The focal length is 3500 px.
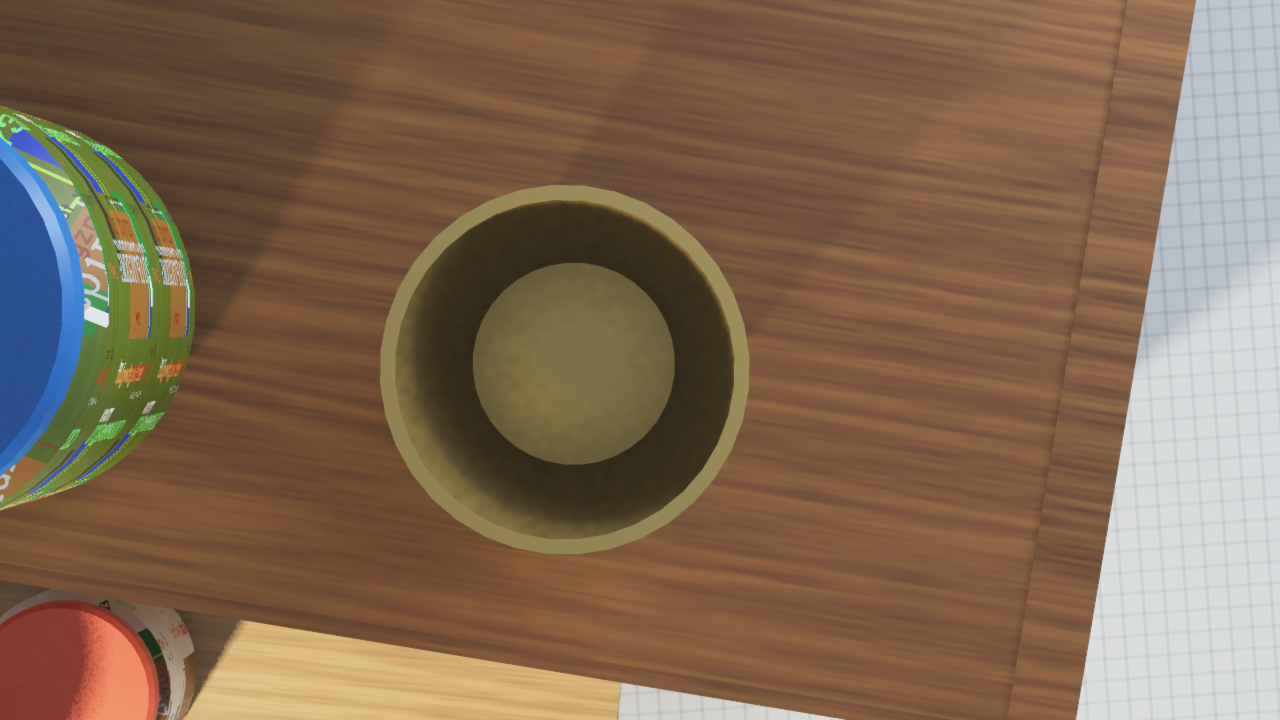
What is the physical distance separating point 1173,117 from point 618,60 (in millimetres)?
126

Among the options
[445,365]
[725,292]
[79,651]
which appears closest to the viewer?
[725,292]

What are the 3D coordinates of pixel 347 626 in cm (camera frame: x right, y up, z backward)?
(-6.6, -6.0, -79.0)

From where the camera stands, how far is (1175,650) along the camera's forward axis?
53.22 inches

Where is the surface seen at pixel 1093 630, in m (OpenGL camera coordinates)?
(0.175, -0.105, -1.352)

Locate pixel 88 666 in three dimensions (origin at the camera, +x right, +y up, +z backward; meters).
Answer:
(-0.197, -0.110, -1.250)

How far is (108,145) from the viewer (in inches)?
31.06

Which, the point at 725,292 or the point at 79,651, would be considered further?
the point at 79,651

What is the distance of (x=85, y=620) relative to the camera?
4.101 feet

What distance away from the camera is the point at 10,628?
4.101ft

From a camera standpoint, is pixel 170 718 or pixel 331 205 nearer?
pixel 331 205

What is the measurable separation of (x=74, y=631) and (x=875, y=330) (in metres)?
0.54

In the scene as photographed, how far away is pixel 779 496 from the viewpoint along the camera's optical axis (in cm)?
79.0

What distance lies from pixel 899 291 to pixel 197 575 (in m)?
0.17

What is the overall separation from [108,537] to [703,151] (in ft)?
0.53

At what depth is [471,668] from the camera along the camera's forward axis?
135.2 cm

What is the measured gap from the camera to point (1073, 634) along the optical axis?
0.79 m

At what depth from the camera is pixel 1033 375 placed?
2.590ft

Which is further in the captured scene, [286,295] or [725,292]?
[286,295]

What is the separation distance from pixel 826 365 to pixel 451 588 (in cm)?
9.9

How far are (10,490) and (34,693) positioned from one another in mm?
609

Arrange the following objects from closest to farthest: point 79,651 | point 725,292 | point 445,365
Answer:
point 725,292 → point 445,365 → point 79,651

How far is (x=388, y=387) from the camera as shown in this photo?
2.278ft
